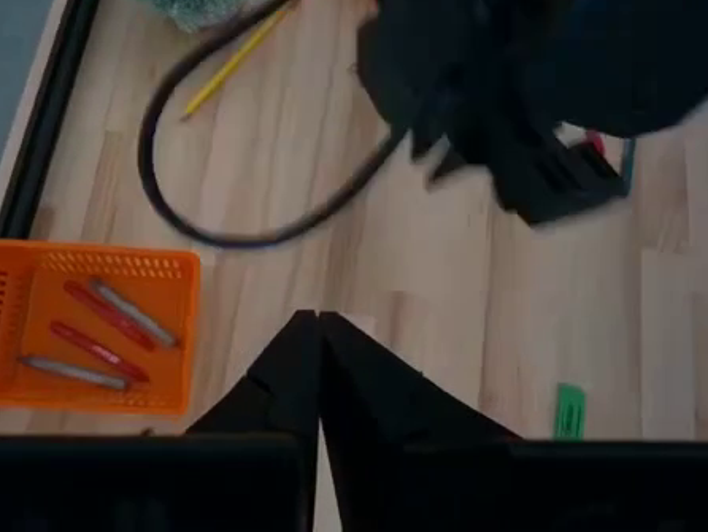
**left or right for the orange bin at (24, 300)**
left

**Tell me how much farther the gripper must advance to line up with the green eraser. (in centimetres) No need to be exact.**
25 cm

**Give me the side offset to the green eraser, measured from the fingertips. (in centimetres) No need to be exact.**
right: 23 cm

**wrist cam: the green eraser above or below the jaws' center line, how far
(in centimetres) No need to be exact.**
down: 21 cm

**What is the forward (approach-axis) distance from the jaw tips to the orange bin (centimetres)? No need to be exact.**
26 cm

